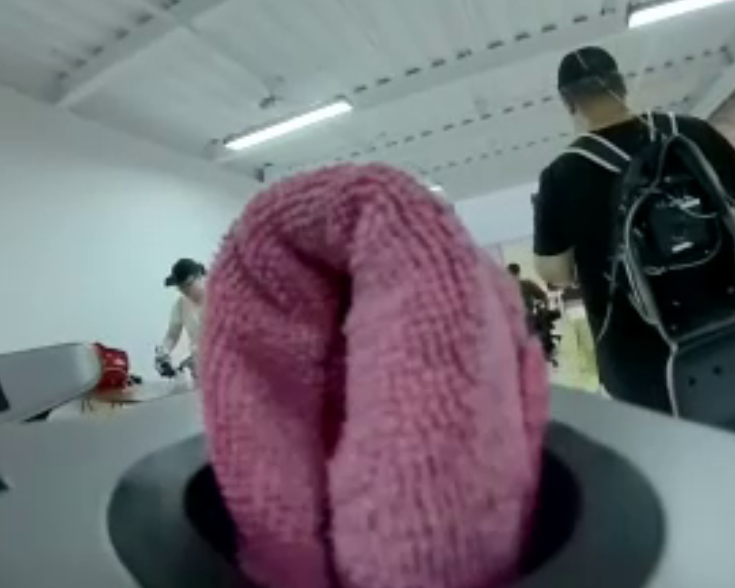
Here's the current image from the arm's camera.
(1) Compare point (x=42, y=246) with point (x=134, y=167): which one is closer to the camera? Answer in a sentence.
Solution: Pretty sure it's point (x=42, y=246).
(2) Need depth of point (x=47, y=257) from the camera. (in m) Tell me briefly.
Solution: Somewhere near 2.50 m.
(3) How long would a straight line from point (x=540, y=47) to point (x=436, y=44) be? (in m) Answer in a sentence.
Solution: I get 0.87 m.
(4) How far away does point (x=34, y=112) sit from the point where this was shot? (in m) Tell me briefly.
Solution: Somewhere near 2.32 m.
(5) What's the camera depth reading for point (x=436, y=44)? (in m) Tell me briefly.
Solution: Depth: 2.73 m.
